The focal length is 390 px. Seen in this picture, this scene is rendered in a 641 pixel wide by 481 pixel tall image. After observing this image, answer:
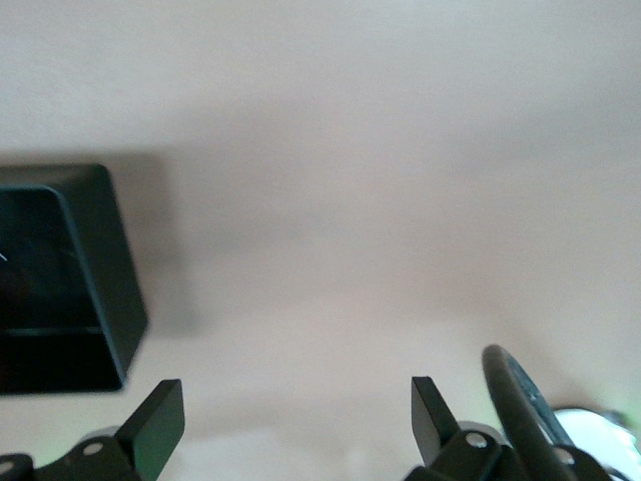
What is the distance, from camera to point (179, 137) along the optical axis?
0.410 m

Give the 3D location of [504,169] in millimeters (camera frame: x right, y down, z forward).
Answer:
(201, -80, 428)

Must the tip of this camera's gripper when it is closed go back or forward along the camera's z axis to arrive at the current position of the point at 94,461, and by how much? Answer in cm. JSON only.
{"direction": "back", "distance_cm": 6.6}

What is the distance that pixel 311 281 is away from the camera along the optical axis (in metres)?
0.490

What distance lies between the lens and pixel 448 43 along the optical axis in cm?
37.2

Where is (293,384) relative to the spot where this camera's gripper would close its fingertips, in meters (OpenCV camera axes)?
(-0.032, 0.149, 0.404)

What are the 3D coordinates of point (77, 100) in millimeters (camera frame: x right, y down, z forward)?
(-250, -144, 391)

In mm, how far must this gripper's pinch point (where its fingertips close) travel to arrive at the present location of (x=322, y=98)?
309

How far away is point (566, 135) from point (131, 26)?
1.489 ft

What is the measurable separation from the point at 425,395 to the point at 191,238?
1.272 ft

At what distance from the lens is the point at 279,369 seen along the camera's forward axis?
555 mm

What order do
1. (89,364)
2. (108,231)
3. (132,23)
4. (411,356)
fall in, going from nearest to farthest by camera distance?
(132,23)
(108,231)
(89,364)
(411,356)

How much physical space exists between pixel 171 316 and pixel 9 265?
189mm

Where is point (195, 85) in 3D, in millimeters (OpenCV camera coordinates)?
(-128, -157, 387)

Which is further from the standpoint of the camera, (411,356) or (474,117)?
(411,356)

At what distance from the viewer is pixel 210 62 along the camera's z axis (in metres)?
0.378

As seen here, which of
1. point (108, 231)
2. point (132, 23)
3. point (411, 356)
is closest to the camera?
point (132, 23)

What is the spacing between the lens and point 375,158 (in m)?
0.422

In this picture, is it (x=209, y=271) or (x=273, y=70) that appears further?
(x=209, y=271)

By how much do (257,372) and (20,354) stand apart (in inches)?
11.38

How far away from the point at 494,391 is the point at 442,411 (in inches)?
0.88

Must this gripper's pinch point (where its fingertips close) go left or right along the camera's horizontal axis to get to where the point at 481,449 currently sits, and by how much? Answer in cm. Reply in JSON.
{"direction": "right", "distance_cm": 5.2}

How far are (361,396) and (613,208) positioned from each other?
0.413 metres

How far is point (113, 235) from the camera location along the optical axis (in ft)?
1.360

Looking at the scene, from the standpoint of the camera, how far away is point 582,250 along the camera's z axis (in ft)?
1.551

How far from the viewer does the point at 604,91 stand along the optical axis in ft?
1.288
